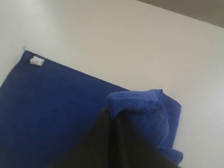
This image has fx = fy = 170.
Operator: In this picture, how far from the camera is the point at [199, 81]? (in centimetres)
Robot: around 38.9 centimetres
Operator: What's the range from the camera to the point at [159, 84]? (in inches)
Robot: around 15.2 inches
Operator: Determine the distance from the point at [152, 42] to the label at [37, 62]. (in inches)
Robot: around 11.2 inches
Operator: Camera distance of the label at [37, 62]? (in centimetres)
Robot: around 40.8 centimetres
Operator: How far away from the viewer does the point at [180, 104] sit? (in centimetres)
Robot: around 36.6 centimetres
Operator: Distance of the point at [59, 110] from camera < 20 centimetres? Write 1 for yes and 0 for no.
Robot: 0
